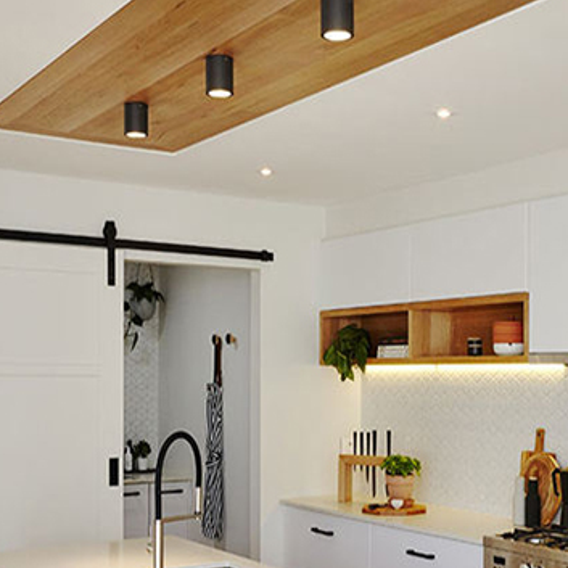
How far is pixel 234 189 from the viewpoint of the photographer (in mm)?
5182

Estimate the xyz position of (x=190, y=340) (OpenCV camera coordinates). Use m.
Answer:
(-0.62, 0.38, 6.78)

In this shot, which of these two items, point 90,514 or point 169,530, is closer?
point 90,514

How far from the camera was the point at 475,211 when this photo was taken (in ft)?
15.2

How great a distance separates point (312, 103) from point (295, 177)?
4.21ft

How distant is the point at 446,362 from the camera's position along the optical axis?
4795mm

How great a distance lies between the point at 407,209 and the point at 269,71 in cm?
201

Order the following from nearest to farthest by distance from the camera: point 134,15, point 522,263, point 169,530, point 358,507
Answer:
point 134,15, point 522,263, point 358,507, point 169,530

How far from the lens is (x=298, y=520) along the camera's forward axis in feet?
17.5

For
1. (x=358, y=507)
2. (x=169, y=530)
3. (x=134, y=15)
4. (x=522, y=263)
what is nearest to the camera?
(x=134, y=15)

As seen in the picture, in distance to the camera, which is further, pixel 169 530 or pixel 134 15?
pixel 169 530

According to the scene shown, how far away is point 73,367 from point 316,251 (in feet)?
5.09

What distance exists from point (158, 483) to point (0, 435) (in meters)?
1.89

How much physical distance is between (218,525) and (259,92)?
3474mm

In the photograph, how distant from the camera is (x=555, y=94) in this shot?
3.41 m

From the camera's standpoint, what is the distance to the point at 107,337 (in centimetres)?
498

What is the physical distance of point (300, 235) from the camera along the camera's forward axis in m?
5.64

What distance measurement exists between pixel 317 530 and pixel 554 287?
1.86 metres

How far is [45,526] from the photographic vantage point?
4735 millimetres

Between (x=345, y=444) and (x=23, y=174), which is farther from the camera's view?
(x=345, y=444)

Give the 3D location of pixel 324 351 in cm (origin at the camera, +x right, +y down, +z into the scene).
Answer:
(22, 38, 563)

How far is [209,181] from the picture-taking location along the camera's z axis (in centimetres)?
499

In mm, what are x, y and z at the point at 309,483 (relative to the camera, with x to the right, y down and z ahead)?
(142, 1106, 5570)
